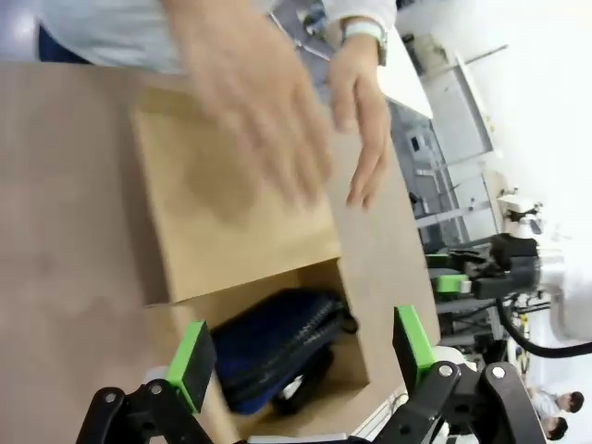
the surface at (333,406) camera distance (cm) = 37
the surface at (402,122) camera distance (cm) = 358
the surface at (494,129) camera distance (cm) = 328
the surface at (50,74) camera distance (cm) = 28
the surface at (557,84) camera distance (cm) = 267
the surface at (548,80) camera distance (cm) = 273
